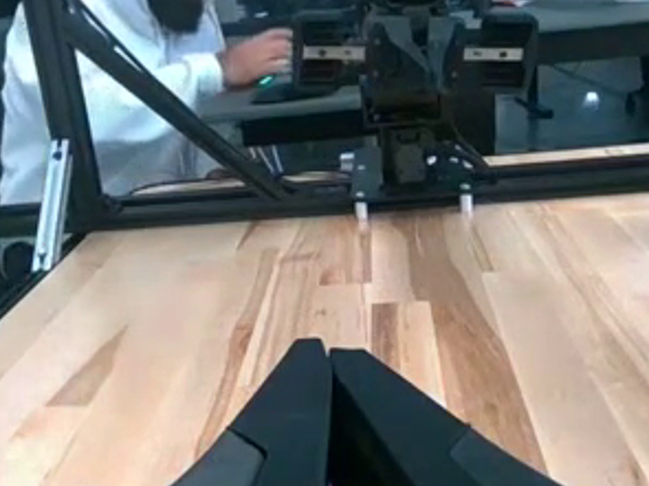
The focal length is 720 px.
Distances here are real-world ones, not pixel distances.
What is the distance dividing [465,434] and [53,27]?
28.48 inches

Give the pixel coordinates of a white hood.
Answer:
(146, 31)

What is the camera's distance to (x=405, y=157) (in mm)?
742

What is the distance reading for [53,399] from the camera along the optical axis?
0.460m

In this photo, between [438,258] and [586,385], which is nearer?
[586,385]

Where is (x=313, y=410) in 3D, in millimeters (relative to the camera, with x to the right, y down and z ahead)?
(-1, 19, 80)

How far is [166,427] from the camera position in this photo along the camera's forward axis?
1.381 feet

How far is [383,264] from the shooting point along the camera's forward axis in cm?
62.3

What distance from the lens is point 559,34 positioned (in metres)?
0.987

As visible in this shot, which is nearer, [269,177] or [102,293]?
[102,293]

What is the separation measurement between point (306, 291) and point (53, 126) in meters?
0.348

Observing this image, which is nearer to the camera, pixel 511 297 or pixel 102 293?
pixel 511 297

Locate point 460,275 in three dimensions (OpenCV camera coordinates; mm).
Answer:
(109, 27, 589)

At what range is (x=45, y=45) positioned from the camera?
0.700m

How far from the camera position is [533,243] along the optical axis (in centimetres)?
64.0

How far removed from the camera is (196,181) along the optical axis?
0.876 meters

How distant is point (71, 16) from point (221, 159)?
0.681 ft

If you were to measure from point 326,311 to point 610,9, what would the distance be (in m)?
0.759
